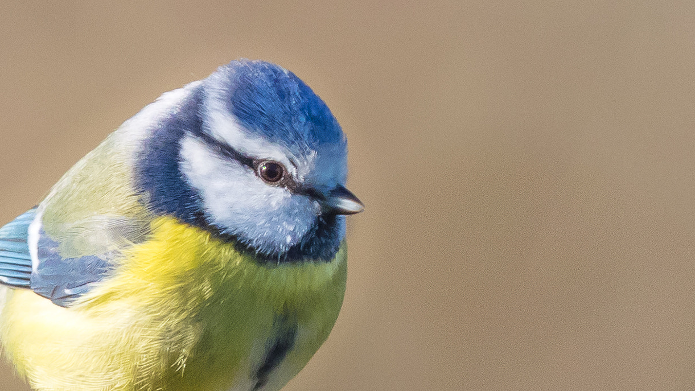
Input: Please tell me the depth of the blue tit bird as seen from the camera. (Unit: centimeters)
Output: 21.3
